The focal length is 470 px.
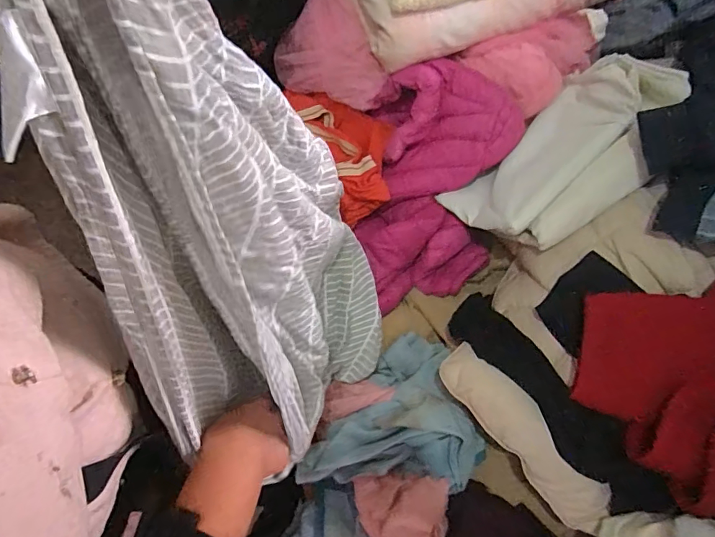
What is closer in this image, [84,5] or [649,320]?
[84,5]

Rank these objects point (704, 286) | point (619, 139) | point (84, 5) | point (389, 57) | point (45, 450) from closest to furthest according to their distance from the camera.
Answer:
point (84, 5) < point (45, 450) < point (704, 286) < point (619, 139) < point (389, 57)

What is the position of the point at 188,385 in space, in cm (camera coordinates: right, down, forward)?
(-13.1, 9.0, 36.9)

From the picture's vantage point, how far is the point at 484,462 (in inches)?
26.38

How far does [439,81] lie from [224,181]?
498 millimetres

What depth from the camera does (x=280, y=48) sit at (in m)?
0.754

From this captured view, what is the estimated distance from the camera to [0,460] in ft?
0.706

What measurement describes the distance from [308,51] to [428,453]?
0.625m

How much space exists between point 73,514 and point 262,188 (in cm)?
21.6

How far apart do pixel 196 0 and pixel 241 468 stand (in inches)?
13.59

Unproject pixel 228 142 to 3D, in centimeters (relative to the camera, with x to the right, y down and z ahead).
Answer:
(-7.5, -7.4, 27.8)

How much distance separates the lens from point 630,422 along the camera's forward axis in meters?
0.506

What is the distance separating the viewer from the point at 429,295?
77.6 centimetres

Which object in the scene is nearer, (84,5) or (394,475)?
(84,5)

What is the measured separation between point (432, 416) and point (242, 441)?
0.309 metres

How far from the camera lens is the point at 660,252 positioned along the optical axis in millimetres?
568

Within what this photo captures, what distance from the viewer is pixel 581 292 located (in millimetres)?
580

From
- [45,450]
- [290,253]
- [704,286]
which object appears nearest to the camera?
[45,450]

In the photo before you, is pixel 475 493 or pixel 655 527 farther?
pixel 475 493

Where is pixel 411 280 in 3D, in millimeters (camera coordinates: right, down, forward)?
(85, 19, 751)

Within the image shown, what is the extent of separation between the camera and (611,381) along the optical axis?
530 mm

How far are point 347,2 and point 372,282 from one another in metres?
0.427

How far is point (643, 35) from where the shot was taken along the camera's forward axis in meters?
0.696
